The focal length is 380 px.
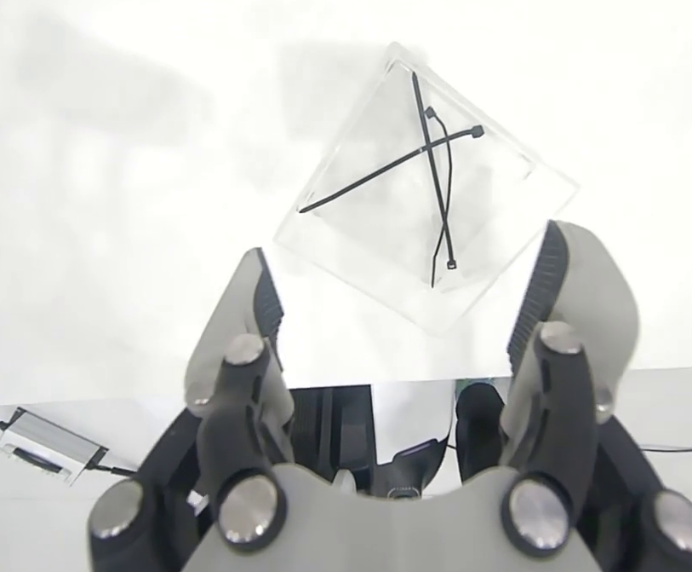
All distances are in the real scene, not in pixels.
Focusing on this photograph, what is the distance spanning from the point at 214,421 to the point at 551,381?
6.5cm

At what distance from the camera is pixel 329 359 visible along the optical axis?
251mm

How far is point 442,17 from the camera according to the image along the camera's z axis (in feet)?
0.480

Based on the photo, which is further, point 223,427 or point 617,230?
point 617,230

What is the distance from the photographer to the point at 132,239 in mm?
225

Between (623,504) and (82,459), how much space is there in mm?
1644

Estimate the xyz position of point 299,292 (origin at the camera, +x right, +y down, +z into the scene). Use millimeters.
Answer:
(-25, 2, 229)

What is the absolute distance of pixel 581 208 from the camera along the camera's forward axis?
0.179 m

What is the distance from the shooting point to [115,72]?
0.180 metres

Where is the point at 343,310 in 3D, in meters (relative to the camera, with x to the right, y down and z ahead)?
(0.001, 0.013, 0.231)

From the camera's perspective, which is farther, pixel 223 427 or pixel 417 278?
pixel 417 278

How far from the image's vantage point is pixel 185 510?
78 mm

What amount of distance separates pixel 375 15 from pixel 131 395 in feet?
0.909

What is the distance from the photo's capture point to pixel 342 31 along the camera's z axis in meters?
0.156

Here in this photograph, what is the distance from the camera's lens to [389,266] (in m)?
0.211

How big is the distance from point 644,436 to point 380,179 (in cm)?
141.1

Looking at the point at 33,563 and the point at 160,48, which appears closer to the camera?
the point at 160,48
